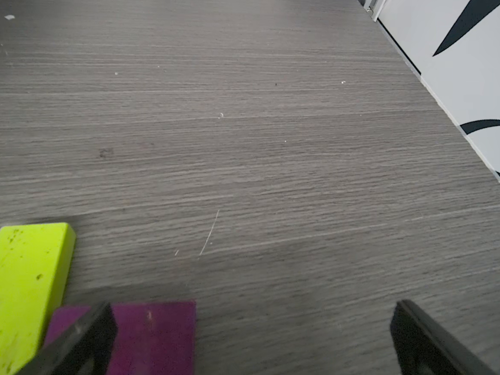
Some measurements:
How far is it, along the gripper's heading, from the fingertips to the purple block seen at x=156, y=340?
~0.5 inches
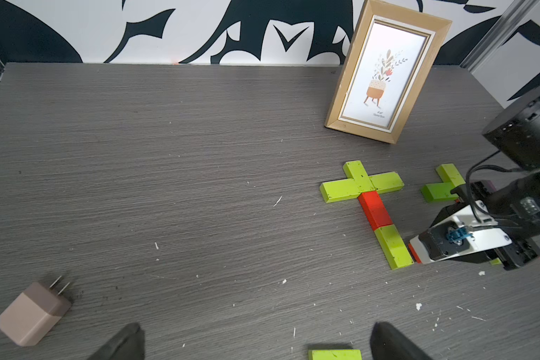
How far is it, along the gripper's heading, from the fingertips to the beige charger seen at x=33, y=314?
~4.2 inches
